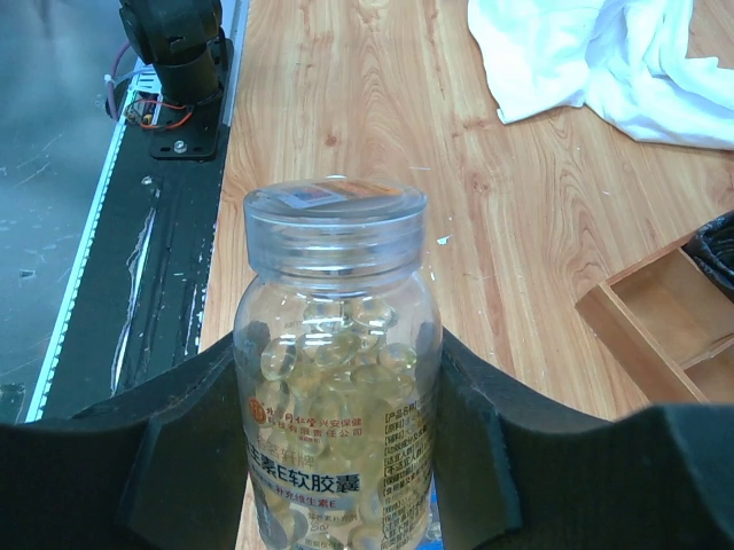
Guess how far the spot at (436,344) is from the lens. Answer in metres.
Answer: Approx. 0.10 m
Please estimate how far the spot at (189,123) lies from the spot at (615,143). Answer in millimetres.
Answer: Approx. 485 mm
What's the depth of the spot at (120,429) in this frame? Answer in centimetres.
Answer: Approx. 6 cm
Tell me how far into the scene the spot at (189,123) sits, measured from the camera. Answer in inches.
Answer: Approx. 20 in
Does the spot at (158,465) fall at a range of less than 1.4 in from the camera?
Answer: No
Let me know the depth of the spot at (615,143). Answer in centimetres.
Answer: Approx. 51 cm
